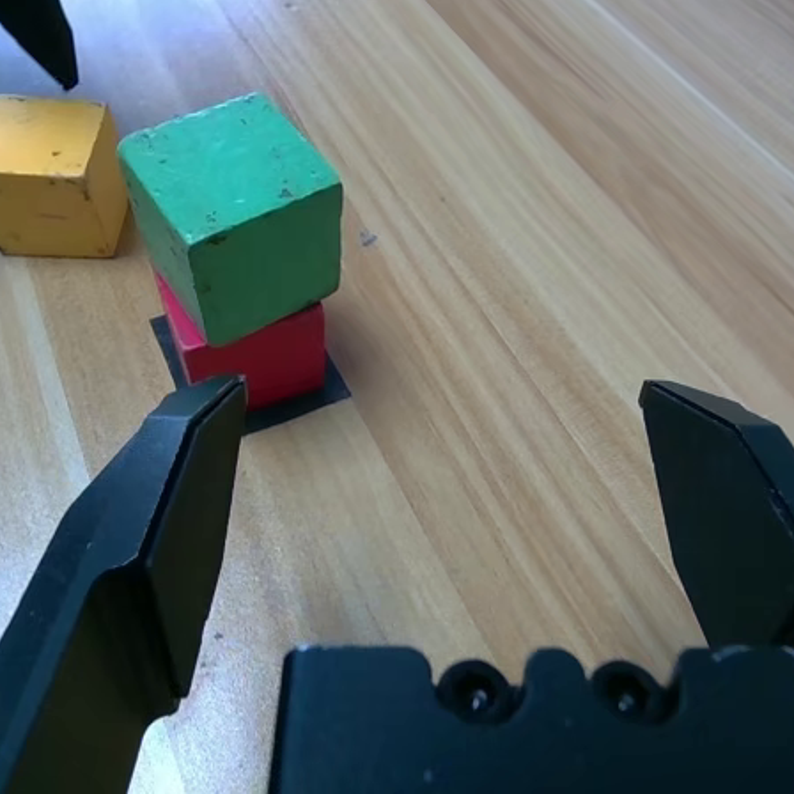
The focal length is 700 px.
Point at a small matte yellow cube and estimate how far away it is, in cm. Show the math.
Pixel: (34, 165)
Edge pixels: (40, 100), (40, 254)
Apparent size = 254 - 100 = 154 px
Physical size ≈ 5.1 cm
Depth = focal length * physical size / apparent size = 700 * 5.1 / 154 = 23.2 cm
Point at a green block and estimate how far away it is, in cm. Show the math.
Pixel: (236, 199)
Edge pixels: (200, 112), (285, 313)
Apparent size = sqrt((285 - 200)^2 + (313 - 112)^2) = 218 px
Physical size ≈ 5.4 cm
Depth = focal length * physical size / apparent size = 700 * 5.4 / 218 = 17.3 cm
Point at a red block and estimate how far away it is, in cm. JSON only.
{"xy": [279, 360], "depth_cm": 20.3}
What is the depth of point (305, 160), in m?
0.167
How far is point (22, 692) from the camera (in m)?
0.065
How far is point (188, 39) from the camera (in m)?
0.327
